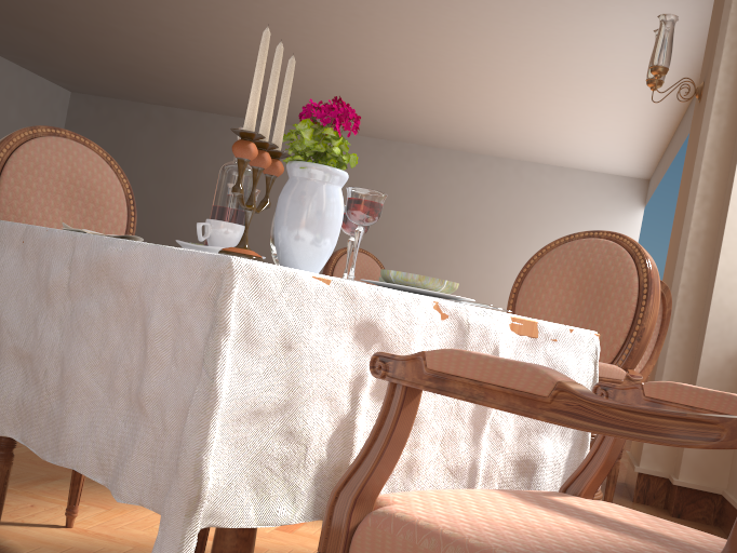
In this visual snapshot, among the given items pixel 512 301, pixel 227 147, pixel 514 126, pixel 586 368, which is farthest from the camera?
pixel 227 147

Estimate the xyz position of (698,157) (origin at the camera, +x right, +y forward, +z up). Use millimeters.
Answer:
(1486, 4301, 537)

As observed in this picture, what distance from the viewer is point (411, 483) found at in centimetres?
130

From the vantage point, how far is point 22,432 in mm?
1352

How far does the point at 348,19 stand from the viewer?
11689mm

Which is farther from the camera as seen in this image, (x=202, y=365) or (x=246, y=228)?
(x=246, y=228)

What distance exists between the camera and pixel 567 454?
156 cm

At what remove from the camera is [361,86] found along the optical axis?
15125mm

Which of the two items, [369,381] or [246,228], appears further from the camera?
[246,228]

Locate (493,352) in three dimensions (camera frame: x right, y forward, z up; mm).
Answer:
(182, 1392, -111)

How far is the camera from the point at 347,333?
119 cm

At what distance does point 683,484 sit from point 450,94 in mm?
11102

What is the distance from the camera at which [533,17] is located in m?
10.3

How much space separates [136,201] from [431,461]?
65.0 feet

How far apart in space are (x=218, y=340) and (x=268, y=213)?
62.0ft

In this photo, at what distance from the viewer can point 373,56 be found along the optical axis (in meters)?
13.2

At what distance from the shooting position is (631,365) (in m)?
2.11

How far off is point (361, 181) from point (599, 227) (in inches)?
189

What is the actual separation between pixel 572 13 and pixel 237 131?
30.5 feet

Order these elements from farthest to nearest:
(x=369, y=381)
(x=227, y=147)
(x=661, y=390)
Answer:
1. (x=227, y=147)
2. (x=661, y=390)
3. (x=369, y=381)

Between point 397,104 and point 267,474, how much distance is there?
1509 cm

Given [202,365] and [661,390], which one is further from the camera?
[661,390]

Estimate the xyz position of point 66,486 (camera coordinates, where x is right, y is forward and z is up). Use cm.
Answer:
(-84, 268, -59)
